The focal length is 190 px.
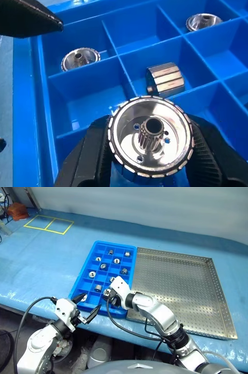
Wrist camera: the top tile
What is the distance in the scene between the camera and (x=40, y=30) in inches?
4.26

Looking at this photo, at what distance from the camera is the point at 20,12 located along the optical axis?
0.10 m

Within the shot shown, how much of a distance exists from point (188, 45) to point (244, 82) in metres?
0.05

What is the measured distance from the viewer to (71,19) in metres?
0.17

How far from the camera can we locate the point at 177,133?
81mm

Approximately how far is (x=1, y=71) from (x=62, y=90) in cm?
9.7

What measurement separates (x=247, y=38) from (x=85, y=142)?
16.3 cm

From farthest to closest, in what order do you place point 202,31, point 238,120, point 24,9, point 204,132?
point 202,31
point 238,120
point 24,9
point 204,132

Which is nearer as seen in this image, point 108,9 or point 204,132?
point 204,132

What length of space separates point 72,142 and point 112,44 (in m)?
0.09

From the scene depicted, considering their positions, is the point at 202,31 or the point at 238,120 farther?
the point at 202,31

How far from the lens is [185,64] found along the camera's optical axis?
165 mm

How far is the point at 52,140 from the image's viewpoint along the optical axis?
4.04 inches

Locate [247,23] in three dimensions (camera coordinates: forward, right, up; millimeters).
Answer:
(160, 102, 58)

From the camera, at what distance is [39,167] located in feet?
0.30

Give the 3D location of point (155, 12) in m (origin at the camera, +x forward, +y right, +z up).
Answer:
(0.186, 0.030, 0.076)

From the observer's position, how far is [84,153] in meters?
0.07

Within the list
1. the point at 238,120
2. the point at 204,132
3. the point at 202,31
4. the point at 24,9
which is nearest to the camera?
the point at 204,132

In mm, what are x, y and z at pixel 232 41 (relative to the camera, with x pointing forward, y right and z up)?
(179, 100, 48)

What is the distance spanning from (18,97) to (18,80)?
0.047 feet

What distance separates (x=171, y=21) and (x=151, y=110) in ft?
0.36

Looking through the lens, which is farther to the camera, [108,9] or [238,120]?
[108,9]

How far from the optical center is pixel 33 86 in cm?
12.0
